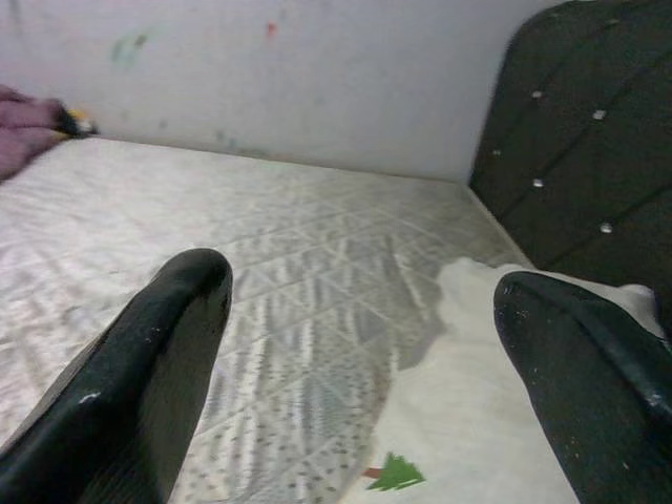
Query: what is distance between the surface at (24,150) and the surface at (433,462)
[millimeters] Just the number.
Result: 1245
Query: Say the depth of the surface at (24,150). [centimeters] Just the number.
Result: 110.5
